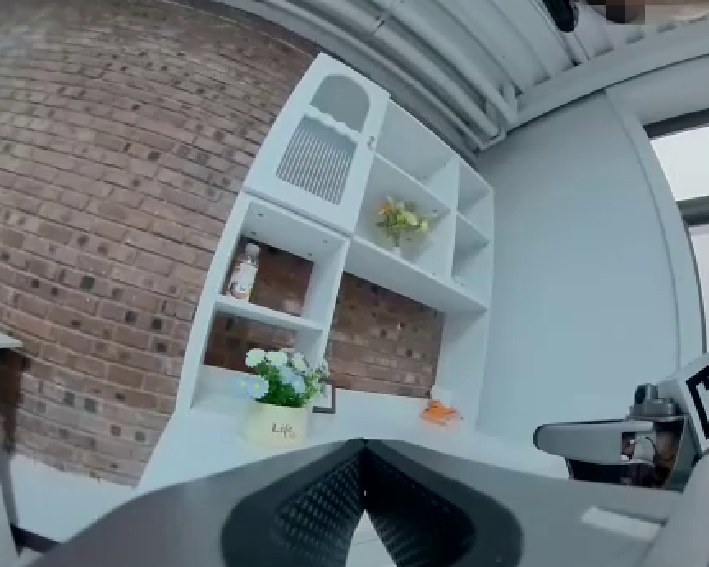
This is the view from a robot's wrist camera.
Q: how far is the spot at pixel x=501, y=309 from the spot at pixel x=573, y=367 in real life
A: About 49.9 cm
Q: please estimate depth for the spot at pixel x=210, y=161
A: About 81.0 cm
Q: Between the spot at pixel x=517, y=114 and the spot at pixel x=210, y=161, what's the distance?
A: About 193.1 cm
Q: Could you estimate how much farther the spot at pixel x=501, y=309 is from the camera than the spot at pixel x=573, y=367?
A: About 40.5 cm
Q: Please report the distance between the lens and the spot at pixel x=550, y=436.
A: About 16.1 cm
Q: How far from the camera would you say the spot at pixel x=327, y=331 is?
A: About 59.2 cm
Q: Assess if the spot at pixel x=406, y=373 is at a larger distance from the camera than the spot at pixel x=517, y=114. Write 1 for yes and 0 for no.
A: 0
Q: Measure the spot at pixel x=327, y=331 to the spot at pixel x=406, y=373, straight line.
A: About 67.0 cm
